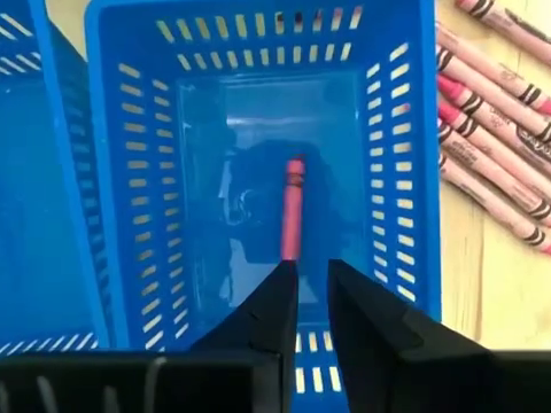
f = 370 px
| the crayon seen at 543,46 forward distance from tips along the gripper's axis | 91 millimetres |
| lateral gap from the gripper to the blue basket seen at 240,85 | left by 29 millimetres |
| the crayon seen at 543,46 side relative to gripper (left/right) | right |
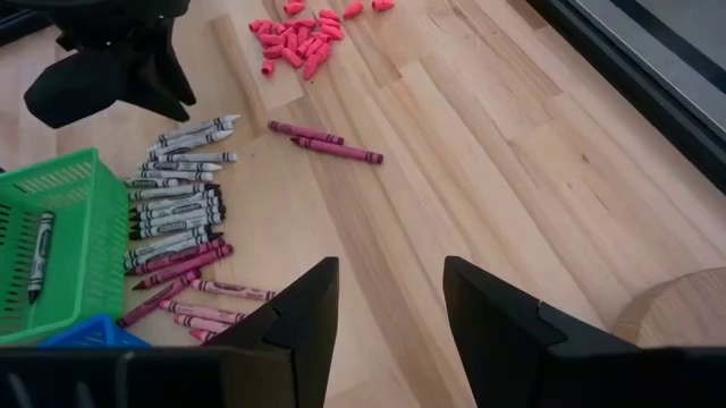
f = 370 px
| the maroon crayon seen at 278,126 forward distance from tips along the gripper's axis | 267 millimetres |
| lateral gap from the gripper to the green basket seen at 69,186 | left by 281 millimetres |
| the maroon crayon seen at 278,126 side relative to gripper (left/right) | left |
